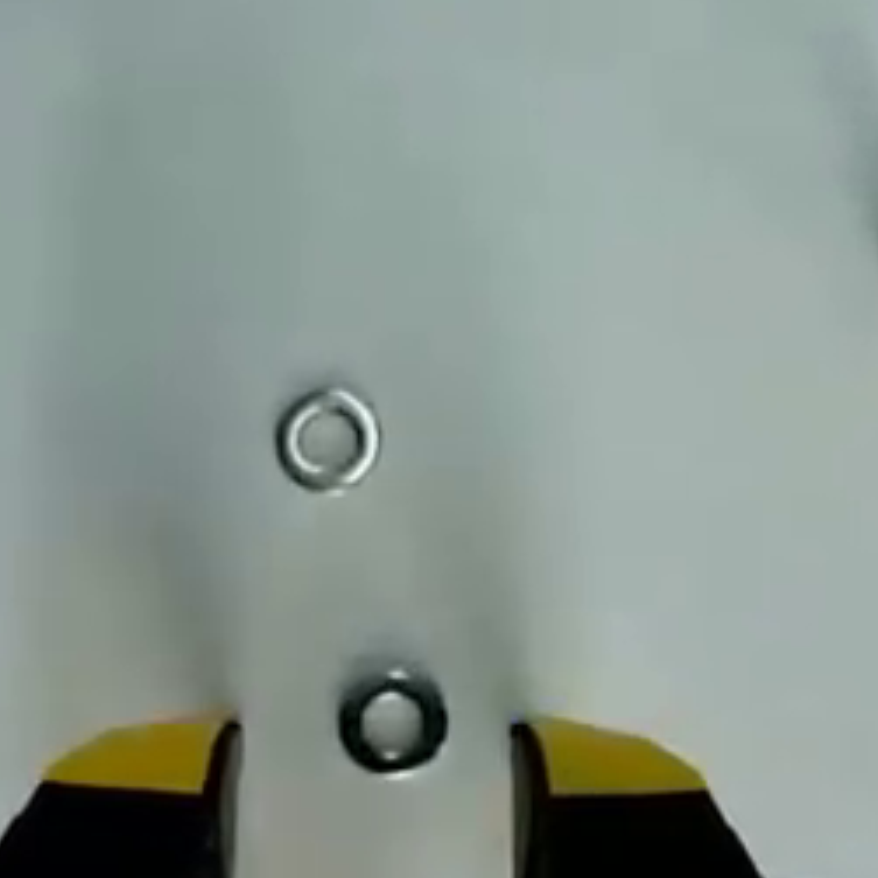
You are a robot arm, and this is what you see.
### How much jaw opening does the small washer seen at [334, 404] require?
1.8 cm

### How much distance separates the camera from the small washer seen at [334, 404]?
(a) 130.6 cm
(b) 13.5 cm
(c) 28.7 cm
(d) 61.3 cm
b

